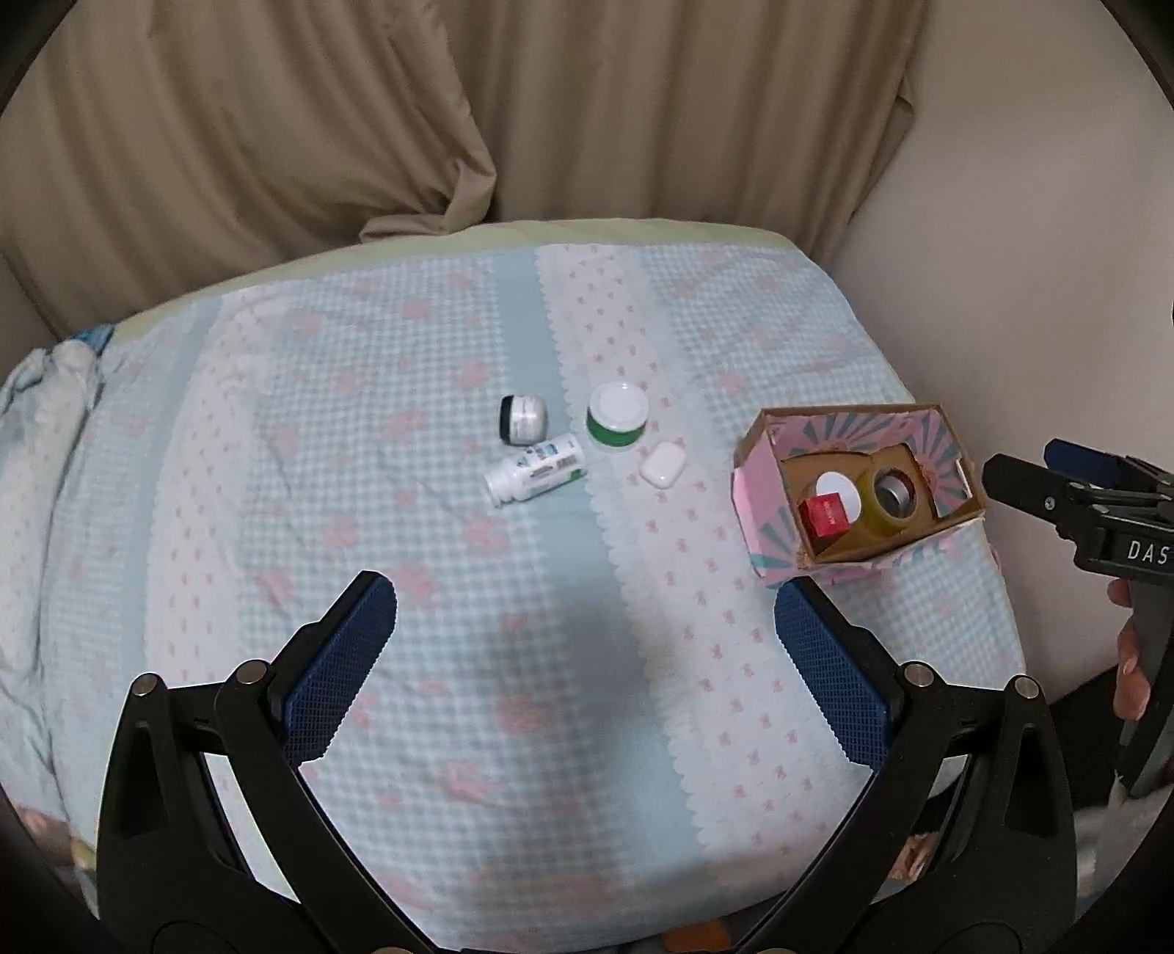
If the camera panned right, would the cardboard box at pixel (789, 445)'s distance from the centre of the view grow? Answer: no
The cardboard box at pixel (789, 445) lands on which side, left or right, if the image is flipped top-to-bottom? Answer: right
